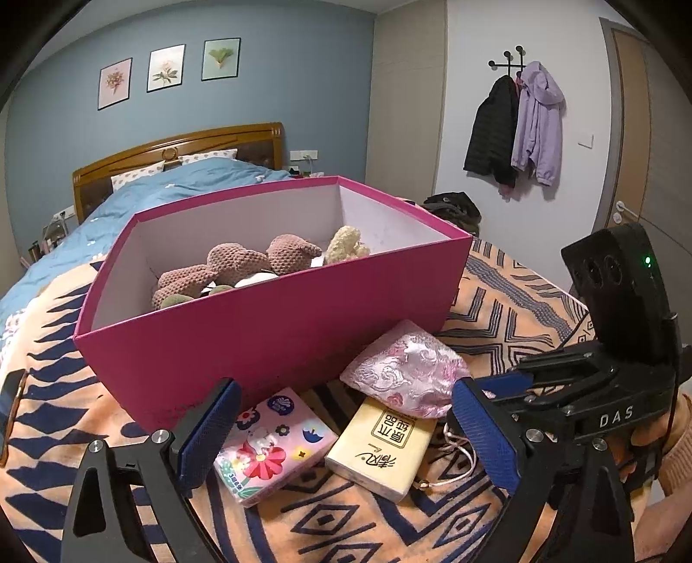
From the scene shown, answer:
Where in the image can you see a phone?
(10, 411)

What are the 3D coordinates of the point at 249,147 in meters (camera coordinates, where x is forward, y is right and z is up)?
(1.692, -0.757, 1.217)

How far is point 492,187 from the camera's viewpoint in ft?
4.41

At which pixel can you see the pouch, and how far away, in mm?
[405, 373], 158 mm

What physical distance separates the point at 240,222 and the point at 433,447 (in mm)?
337

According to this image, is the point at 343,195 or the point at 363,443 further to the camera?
the point at 343,195

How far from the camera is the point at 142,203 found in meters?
0.99

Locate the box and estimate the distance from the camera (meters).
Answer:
(268, 347), 0.153 meters

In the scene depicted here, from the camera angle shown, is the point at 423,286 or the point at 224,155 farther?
the point at 224,155

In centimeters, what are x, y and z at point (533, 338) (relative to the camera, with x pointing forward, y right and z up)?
(26.4, 22.4, -3.9)

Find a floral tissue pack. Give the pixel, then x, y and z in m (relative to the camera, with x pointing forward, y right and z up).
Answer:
[272,445], at (0.137, -0.044, -0.082)

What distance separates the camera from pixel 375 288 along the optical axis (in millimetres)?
174

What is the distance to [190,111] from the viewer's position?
1352 mm

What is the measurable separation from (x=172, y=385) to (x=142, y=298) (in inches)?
6.56

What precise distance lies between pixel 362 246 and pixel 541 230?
1.42m

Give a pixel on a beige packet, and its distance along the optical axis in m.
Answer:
(381, 445), 0.144 m

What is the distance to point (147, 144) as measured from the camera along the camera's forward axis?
128.5 centimetres

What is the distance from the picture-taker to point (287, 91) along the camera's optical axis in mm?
1619

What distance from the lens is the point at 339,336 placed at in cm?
18.2

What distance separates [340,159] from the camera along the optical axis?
2.20 m

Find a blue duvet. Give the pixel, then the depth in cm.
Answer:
[174, 190], 114.3 cm

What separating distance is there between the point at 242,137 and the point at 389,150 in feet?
4.03

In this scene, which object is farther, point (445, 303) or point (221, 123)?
point (221, 123)
